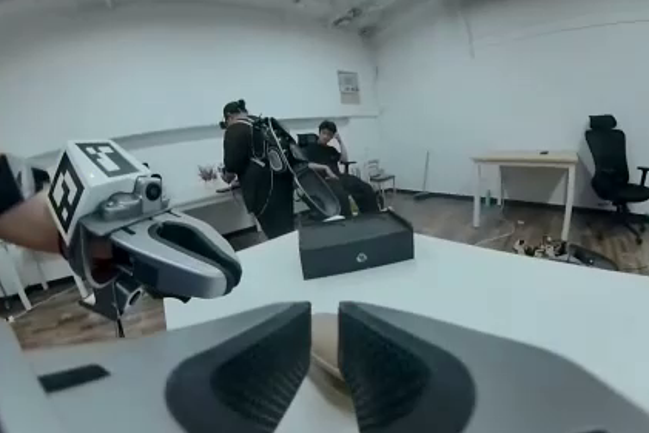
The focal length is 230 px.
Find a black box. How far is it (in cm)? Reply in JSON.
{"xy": [361, 242], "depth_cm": 47.1}
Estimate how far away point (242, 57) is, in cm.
271.6
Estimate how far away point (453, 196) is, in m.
3.43
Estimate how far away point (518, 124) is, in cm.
242.2
